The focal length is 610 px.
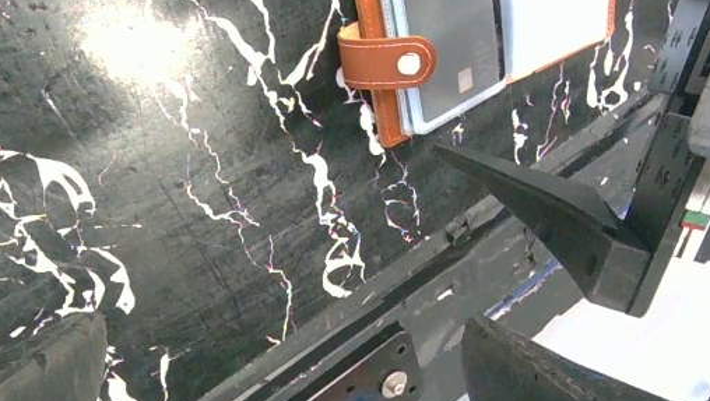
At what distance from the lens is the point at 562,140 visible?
15.65 inches

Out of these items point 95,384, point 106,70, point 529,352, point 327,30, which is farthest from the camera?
point 327,30

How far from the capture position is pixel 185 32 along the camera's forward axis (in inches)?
8.90

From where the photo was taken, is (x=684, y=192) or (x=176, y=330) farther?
(x=176, y=330)

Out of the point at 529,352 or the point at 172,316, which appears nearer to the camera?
the point at 529,352

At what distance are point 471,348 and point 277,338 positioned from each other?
183mm

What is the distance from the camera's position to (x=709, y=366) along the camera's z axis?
75.9 centimetres

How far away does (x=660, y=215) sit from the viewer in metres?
0.196

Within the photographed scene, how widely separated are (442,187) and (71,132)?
202mm

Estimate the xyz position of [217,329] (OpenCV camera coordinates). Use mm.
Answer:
(-67, 62, 285)

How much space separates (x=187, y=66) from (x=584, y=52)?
247 mm

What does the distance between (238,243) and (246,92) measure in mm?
69

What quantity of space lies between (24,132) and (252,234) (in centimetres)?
10.9

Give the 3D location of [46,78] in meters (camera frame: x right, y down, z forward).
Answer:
(-0.106, -0.042, 0.201)

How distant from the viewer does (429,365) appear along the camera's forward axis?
1.329 ft

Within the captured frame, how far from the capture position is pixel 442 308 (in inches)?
15.53

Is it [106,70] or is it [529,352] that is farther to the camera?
[106,70]

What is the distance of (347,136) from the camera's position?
0.291 metres

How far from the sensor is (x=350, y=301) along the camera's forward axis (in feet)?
1.099

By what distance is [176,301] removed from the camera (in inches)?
10.44

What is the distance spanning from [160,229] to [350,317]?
0.440 feet

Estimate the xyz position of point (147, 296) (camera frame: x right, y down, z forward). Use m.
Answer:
(-0.091, 0.042, 0.255)

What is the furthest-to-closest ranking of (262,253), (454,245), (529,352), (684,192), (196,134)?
(454,245) → (262,253) → (196,134) → (684,192) → (529,352)
